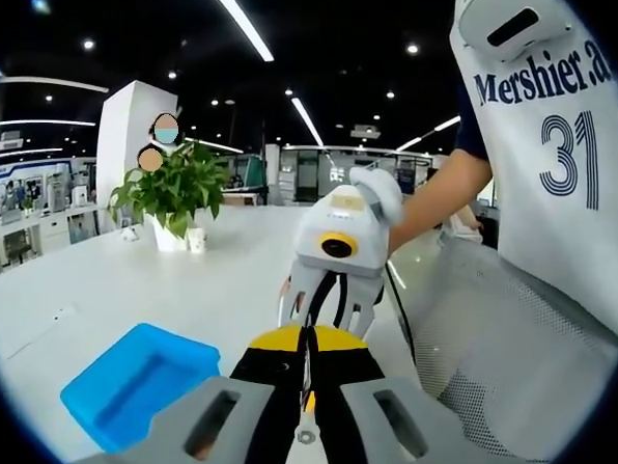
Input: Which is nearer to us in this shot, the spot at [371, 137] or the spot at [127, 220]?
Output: spot at [127, 220]
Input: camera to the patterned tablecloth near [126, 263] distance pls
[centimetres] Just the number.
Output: not in frame
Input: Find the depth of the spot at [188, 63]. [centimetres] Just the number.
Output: 215.0
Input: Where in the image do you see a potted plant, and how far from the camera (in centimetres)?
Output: [172, 190], 47.3 centimeters
